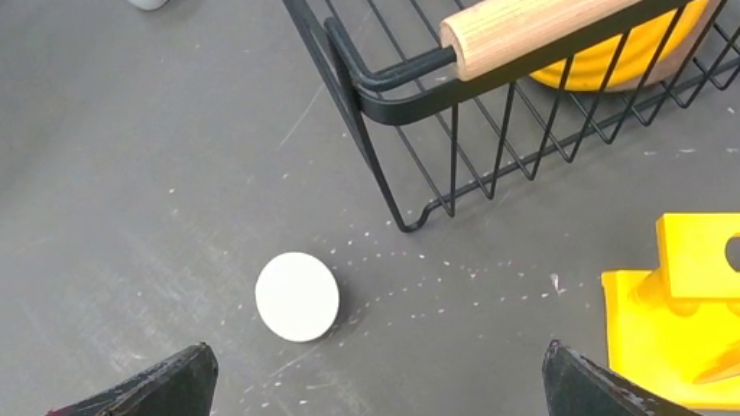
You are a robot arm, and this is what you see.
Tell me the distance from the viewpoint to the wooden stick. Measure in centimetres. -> 15.9
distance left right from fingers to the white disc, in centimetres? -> left: 5.3
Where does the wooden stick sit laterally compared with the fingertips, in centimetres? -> right: 5.1
